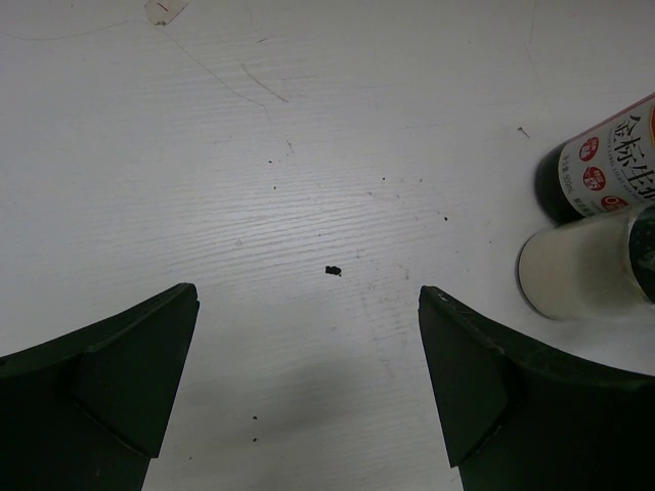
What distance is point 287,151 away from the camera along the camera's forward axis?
26.6 centimetres

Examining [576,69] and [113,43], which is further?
[576,69]

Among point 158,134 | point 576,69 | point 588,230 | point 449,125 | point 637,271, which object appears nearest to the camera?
point 637,271

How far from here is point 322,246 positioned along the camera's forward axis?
0.852ft

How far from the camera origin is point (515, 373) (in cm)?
7.8

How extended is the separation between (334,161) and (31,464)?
231 millimetres

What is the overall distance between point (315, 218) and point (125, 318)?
16.8cm

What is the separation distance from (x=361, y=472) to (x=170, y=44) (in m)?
0.302

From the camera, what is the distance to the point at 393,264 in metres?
0.264

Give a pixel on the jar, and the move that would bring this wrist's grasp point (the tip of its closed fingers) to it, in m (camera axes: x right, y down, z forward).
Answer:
(578, 268), offset (0.148, -0.006, 0.069)

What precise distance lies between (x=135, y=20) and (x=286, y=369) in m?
0.250

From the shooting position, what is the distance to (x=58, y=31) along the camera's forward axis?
25.9 centimetres

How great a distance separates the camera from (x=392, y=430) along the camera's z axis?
24.8 cm

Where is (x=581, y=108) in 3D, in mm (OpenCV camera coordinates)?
(199, -107, 301)

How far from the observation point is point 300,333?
0.819ft

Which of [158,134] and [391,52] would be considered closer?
[158,134]

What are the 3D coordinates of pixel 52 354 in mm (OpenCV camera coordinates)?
(-55, 22, 81)

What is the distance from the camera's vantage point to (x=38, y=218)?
0.240 m
